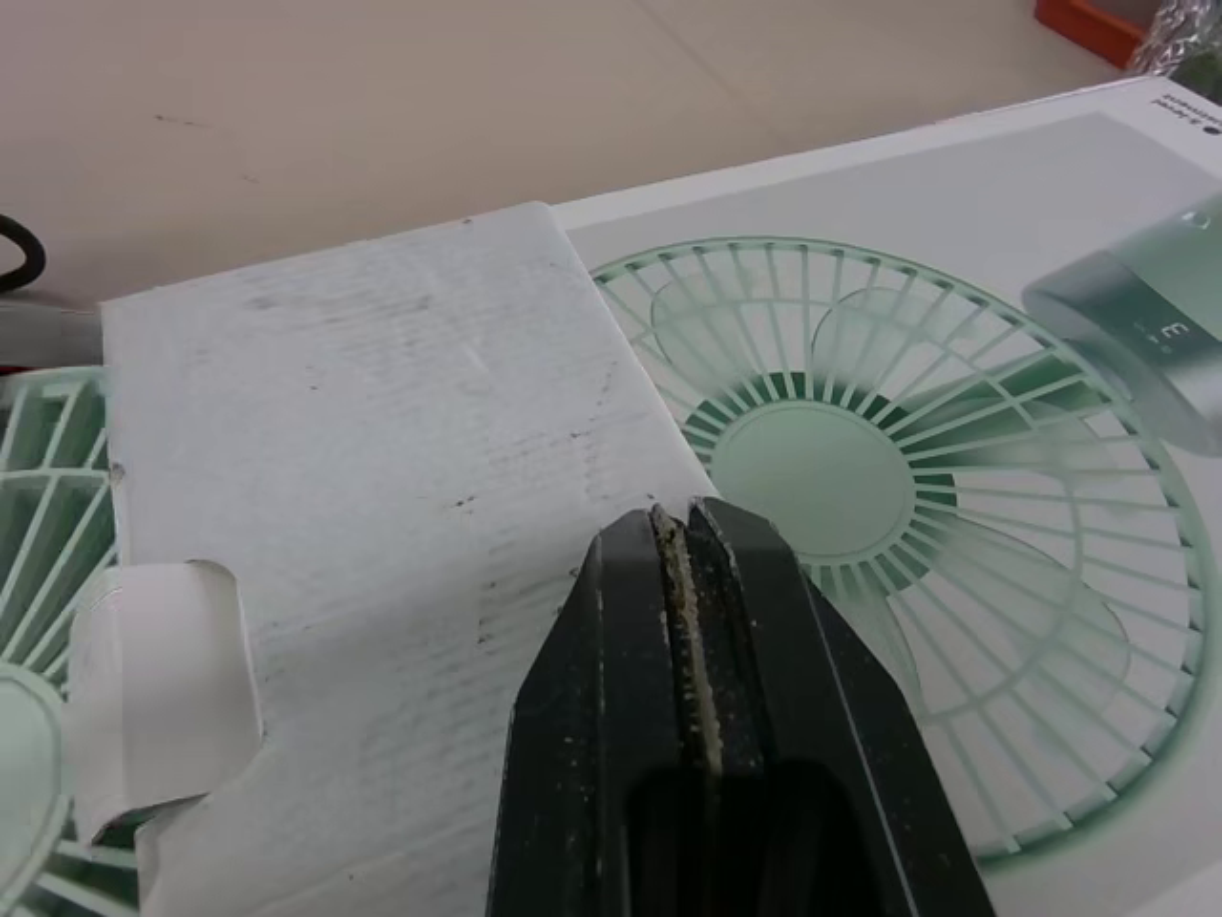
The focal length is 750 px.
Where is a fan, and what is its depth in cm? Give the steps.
Location: (974, 495)
Opposite edges: (778, 240), (1155, 771)
Size in pixels = √((1155 − 778)² + (771 − 240)²) = 651 px
True size ≈ 10.1 cm
Distance = focal length × true size ÷ size in pixels = 750 × 10.1 ÷ 651 = 11.6 cm
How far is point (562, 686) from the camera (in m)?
0.066
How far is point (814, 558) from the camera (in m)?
0.104
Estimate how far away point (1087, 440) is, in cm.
11.7
